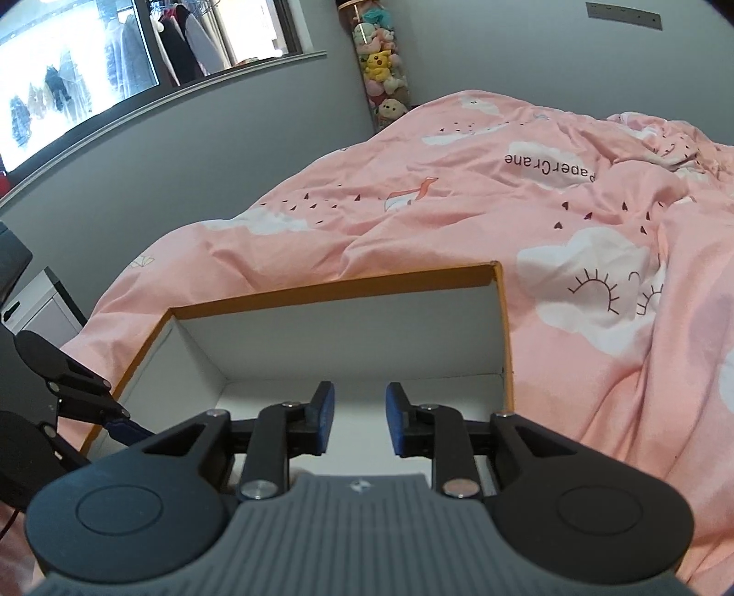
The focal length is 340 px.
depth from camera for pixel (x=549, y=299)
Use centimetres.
approximately 30.3 centimetres
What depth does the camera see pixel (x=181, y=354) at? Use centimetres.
approximately 31.5 centimetres
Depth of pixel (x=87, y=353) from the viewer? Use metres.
approximately 0.276 metres
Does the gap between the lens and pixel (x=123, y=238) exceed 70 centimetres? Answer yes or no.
yes
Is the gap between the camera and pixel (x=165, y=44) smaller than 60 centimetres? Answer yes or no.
no
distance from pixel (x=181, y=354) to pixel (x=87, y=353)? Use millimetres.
approximately 112 millimetres
